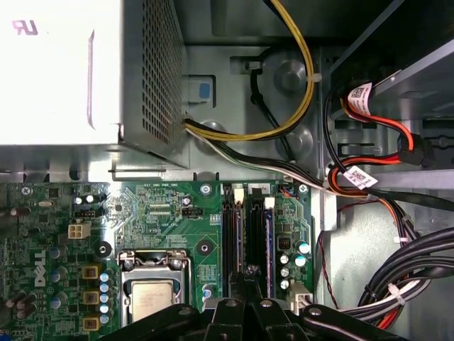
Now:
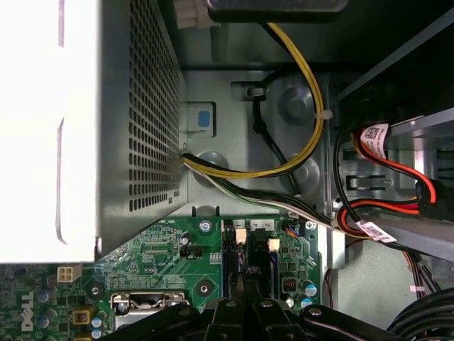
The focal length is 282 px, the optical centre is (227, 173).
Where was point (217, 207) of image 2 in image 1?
[217, 173]
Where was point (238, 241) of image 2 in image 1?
[236, 201]
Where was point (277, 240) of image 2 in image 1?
[273, 199]
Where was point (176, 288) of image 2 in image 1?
[178, 247]
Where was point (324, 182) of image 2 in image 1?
[317, 150]
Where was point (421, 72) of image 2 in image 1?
[400, 31]
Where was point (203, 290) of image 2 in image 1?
[203, 249]
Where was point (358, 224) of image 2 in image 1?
[345, 174]
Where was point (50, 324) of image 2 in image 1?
[60, 279]
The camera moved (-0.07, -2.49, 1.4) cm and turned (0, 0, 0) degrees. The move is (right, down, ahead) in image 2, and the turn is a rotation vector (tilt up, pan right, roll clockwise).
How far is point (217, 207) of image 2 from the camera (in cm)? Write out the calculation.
In image 1: (217, 173)
Lens distortion: small
Without the rotation = (217, 173) rotated by (0, 0, 0) degrees = (217, 173)
Parallax in y = 173 − 207 = -34 px
Pixels from centre = 173 − 173 = 0 px
Depth = (focal length × move down − pixels from centre × move ahead) ÷ parallax = (282 × (-2.49) − 0 × 1.4) ÷ (-34) = (-702.18 − 0) ÷ (-34) = -702.18 ÷ (-34) = 20.7 cm
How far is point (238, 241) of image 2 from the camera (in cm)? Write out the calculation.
In image 1: (236, 201)
Lens distortion: small
Without the rotation = (236, 201) rotated by (0, 0, 0) degrees = (236, 201)
Parallax in y = 201 − 241 = -40 px
Pixels from centre = 201 − 173 = 28 px
Depth = (focal length × move down − pixels from centre × move ahead) ÷ parallax = (282 × (-2.49) − 28 × 1.4) ÷ (-40) = (-702.18 − 39.2) ÷ (-40) = -741.38 ÷ (-40) = 18.5 cm
